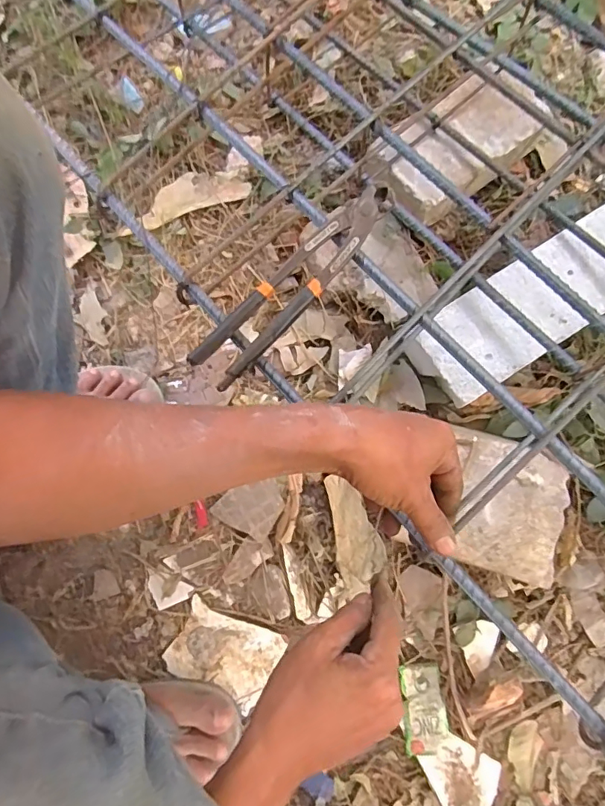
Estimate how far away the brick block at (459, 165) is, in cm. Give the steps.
Edges: (394, 196), (533, 91)
Real size ≈ 20.4 cm
Size in the image = √((533 − 394)² + (196 − 91)²) = 174 px
Focal length ≈ 510 px
Depth = focal length × real size / size in the image = 510 × 20.4 / 174 = 59.8 cm
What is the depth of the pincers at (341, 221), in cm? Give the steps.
Edges: (196, 365), (375, 186)
Real size ≈ 21.2 cm
Size in the image = √((375 − 196)² + (365 − 186)²) = 253 px
Depth = focal length × real size / size in the image = 510 × 21.2 / 253 = 42.7 cm
